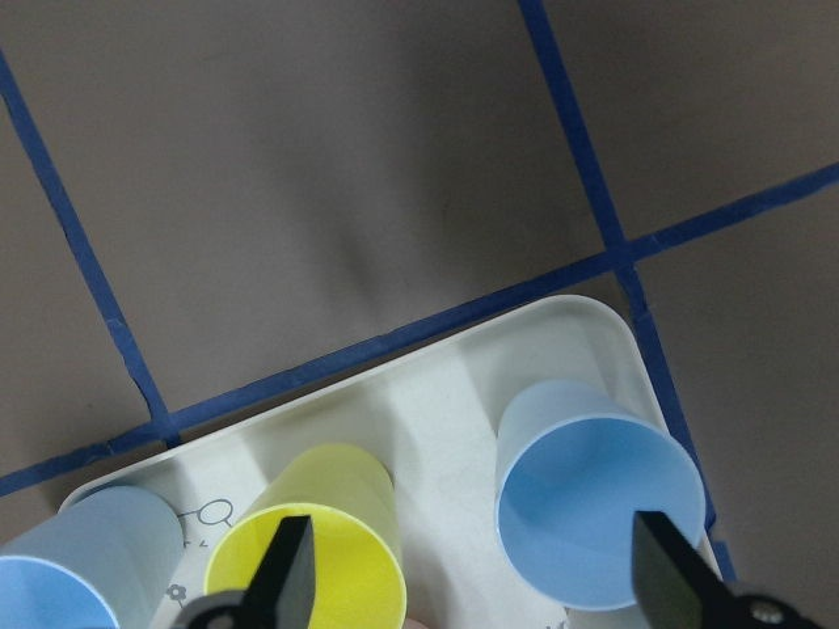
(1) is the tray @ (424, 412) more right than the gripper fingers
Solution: no
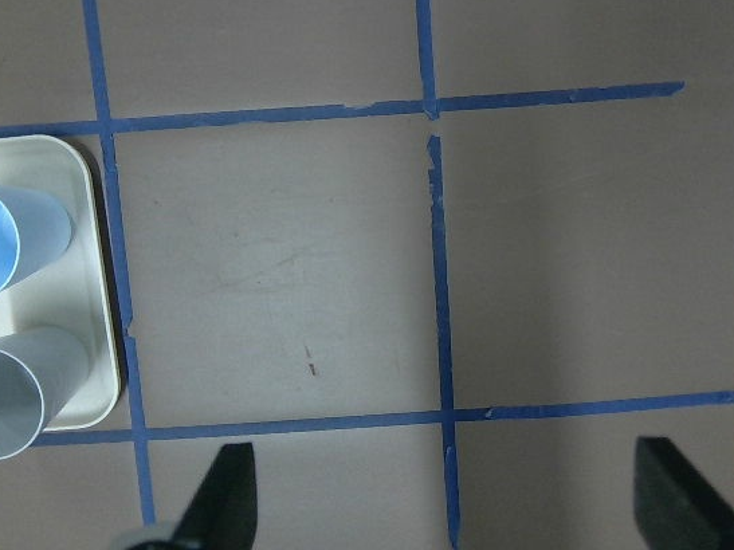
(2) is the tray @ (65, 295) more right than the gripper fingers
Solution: no
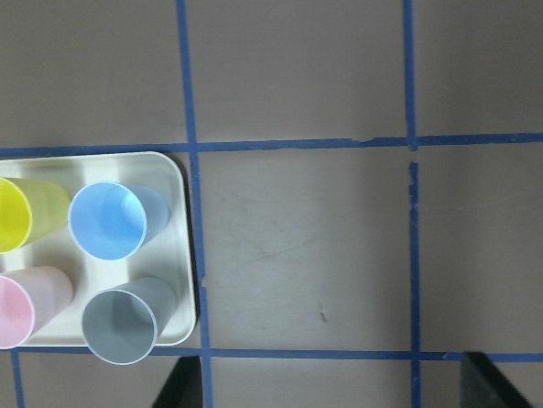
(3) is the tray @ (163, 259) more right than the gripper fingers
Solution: no
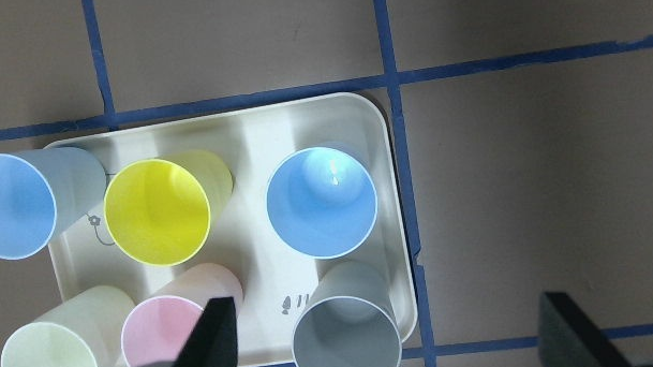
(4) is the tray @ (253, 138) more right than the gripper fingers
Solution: no
